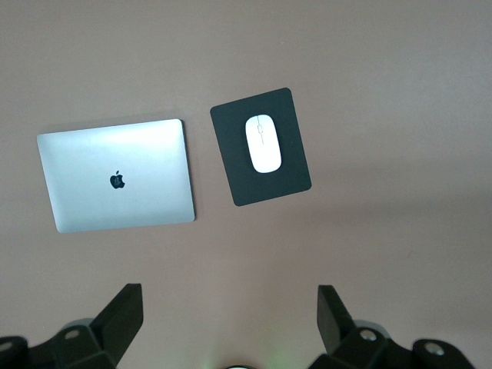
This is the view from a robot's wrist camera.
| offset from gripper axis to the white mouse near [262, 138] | 0.037 m right, 0.120 m up |
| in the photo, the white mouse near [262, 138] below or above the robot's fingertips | above |
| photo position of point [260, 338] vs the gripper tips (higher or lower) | lower |
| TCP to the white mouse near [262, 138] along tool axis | 0.420 m |
